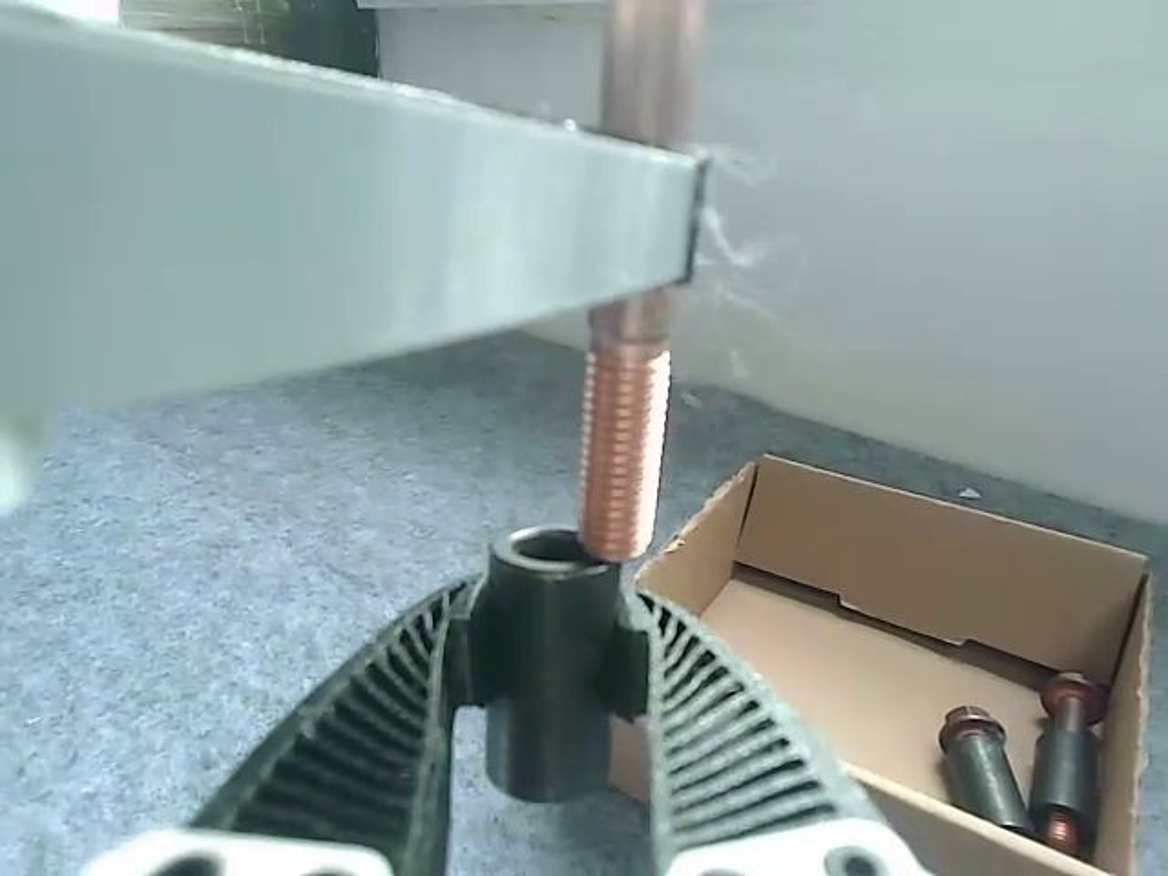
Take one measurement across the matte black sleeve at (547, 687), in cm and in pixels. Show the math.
Physical size ≈ 3.8 cm
Endpoints: (547, 528), (547, 802)
Size in the image = 802 - 528 = 274 px
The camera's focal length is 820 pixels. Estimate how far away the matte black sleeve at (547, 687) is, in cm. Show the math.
Distance = focal length × physical size / size in the image = 820 × 3.8 / 274 = 11.4 cm
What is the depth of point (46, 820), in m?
0.259
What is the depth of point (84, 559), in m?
0.391
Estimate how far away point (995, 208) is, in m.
0.425
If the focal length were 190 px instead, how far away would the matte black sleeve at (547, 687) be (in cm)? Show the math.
Distance = focal length × physical size / size in the image = 190 × 3.8 / 274 = 2.6 cm
